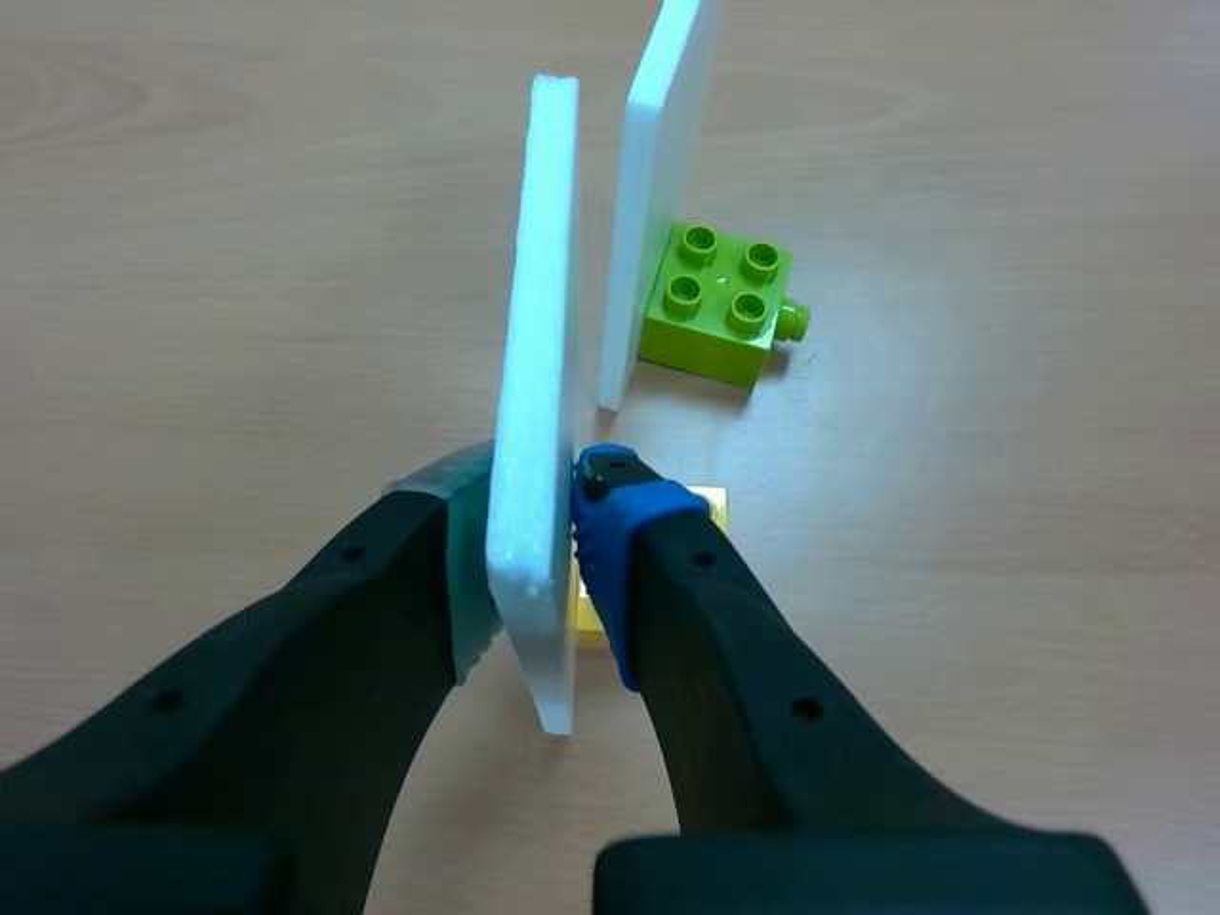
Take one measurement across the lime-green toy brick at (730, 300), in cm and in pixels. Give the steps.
Real size ≈ 3.8 cm
Opposite edges: (709, 375), (748, 238)
Size in pixels = √((748 − 709)² + (375 − 238)²) = 142 px
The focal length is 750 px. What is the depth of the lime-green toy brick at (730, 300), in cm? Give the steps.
Distance from the camera = focal length × real size ÷ size in pixels = 750 × 3.8 ÷ 142 = 20.1 cm
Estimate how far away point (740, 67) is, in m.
0.255
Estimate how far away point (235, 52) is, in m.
0.253
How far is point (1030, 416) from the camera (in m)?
0.203
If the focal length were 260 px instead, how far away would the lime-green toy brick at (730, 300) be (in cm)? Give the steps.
Distance from the camera = focal length × real size ÷ size in pixels = 260 × 3.8 ÷ 142 = 7.0 cm
